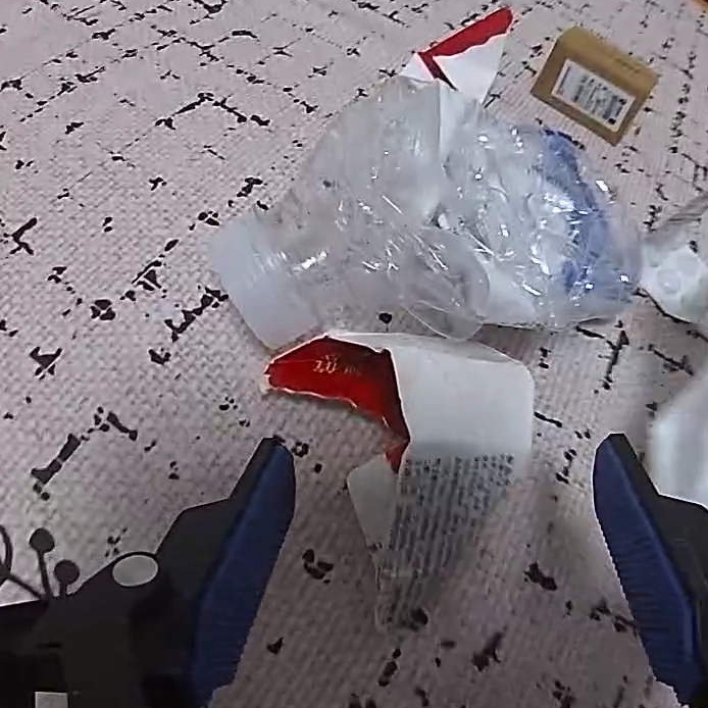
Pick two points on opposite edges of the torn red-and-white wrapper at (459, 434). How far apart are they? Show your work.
True span ≈ 4.6 cm
Opposite edges: (346, 486), (532, 402)
Span in pixels = sqrt((532 - 346)^2 + (486 - 402)^2) = 204 px
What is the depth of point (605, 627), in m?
0.131
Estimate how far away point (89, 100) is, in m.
0.185
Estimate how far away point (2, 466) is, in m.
0.110
